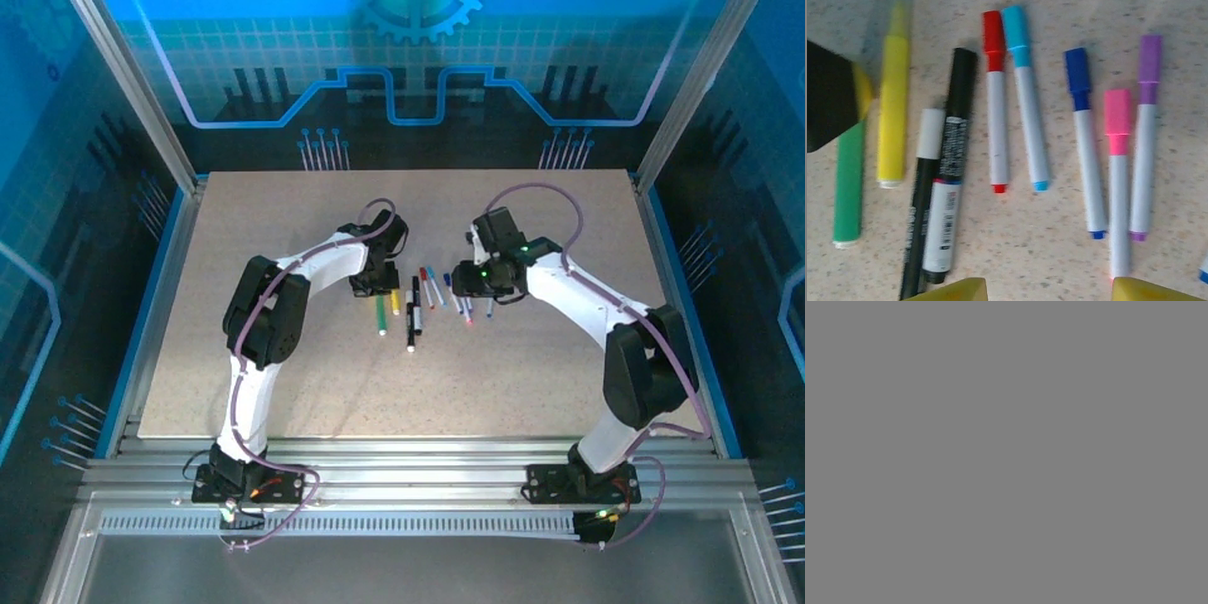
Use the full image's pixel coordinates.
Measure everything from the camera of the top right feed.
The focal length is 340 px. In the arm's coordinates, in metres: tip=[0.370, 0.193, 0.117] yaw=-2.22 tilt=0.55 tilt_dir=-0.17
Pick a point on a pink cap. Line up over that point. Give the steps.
Pink cap: pixel (1117, 112)
Going straight down, the gripper lands at: (1096, 235)
Error right in the image: about 0.013 m
Error up in the image: about 0.066 m
Image right, in the arm's axes = (cos(yaw), sin(yaw)) = (cos(-2.22), sin(-2.22)) = (-0.605, -0.797)
Image up, in the arm's axes = (-sin(yaw), cos(yaw)) = (0.797, -0.605)
Move = error right * image right + error up * image up = 0.013 * (-0.605, -0.797) + 0.066 * (0.797, -0.605) = (0.045, -0.050) m
Target = tip + move = (0.370, 0.193) + (0.045, -0.050) = (0.415, 0.143) m
Length of the move = sqrt(0.045^2 + (-0.050)^2) = 0.067 m
Lined up before the move (within 0.02 m)? 0.067 >= 0.02, so no
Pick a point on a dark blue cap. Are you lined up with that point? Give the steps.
Dark blue cap: pixel (1076, 70)
Going straight down, the gripper lands at: (1096, 235)
Error right in the image: about -0.008 m
Error up in the image: about 0.090 m
Image right, in the arm's axes = (cos(yaw), sin(yaw)) = (cos(-2.22), sin(-2.22)) = (-0.605, -0.797)
Image up, in the arm's axes = (-sin(yaw), cos(yaw)) = (0.797, -0.605)
Move = error right * image right + error up * image up = -0.008 * (-0.605, -0.797) + 0.090 * (0.797, -0.605) = (0.077, -0.048) m
Target = tip + move = (0.370, 0.193) + (0.077, -0.048) = (0.447, 0.145) m
Length of the move = sqrt(0.077^2 + (-0.048)^2) = 0.091 m
Lined up (within 0.02 m)? 0.091 >= 0.02, so no
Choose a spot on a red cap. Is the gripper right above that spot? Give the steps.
Red cap: pixel (992, 29)
Going straight down, the gripper lands at: (1096, 235)
Error right in the image: about -0.058 m
Error up in the image: about 0.119 m
Image right, in the arm's axes = (cos(yaw), sin(yaw)) = (cos(-2.22), sin(-2.22)) = (-0.605, -0.797)
Image up, in the arm's axes = (-sin(yaw), cos(yaw)) = (0.797, -0.605)
Move = error right * image right + error up * image up = -0.058 * (-0.605, -0.797) + 0.119 * (0.797, -0.605) = (0.130, -0.026) m
Target = tip + move = (0.370, 0.193) + (0.130, -0.026) = (0.500, 0.167) m
Length of the move = sqrt(0.130^2 + (-0.026)^2) = 0.133 m
Lined up (within 0.02 m)? 0.133 >= 0.02, so no
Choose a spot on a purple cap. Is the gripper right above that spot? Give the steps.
Purple cap: pixel (1149, 59)
Going straight down, the gripper lands at: (1096, 235)
Error right in the image: about 0.029 m
Error up in the image: about 0.092 m
Image right, in the arm's axes = (cos(yaw), sin(yaw)) = (cos(-2.22), sin(-2.22)) = (-0.605, -0.797)
Image up, in the arm's axes = (-sin(yaw), cos(yaw)) = (0.797, -0.605)
Move = error right * image right + error up * image up = 0.029 * (-0.605, -0.797) + 0.092 * (0.797, -0.605) = (0.056, -0.079) m
Target = tip + move = (0.370, 0.193) + (0.056, -0.079) = (0.426, 0.114) m
Length of the move = sqrt(0.056^2 + (-0.079)^2) = 0.097 m
Lined up (within 0.02 m)? 0.097 >= 0.02, so no
